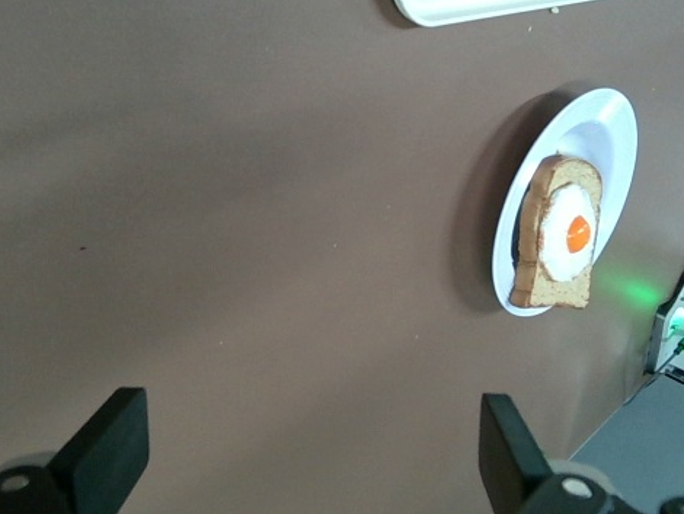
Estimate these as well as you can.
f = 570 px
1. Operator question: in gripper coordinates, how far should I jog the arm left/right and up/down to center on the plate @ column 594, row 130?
Right 23.1 centimetres, then up 10.4 centimetres
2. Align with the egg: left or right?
Right
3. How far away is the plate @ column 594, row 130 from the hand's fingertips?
About 43.9 centimetres
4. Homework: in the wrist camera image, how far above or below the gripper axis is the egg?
Up 1.8 centimetres
